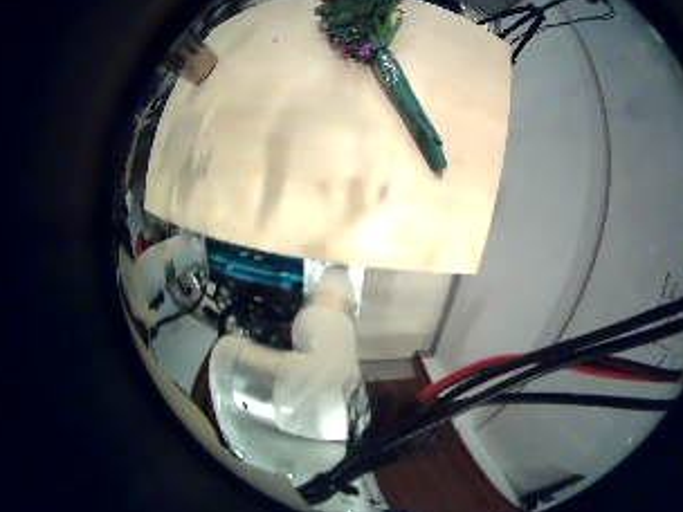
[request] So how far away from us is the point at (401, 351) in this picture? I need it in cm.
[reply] Approximately 145.8 centimeters.
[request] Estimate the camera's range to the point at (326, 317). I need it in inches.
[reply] Approximately 10.1 inches.
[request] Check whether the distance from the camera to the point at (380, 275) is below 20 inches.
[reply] No.
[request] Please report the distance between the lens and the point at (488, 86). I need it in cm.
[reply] Approximately 16.8 centimeters.
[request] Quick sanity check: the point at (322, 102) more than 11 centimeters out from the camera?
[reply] Yes.
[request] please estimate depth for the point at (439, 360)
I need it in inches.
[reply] Approximately 46.7 inches.
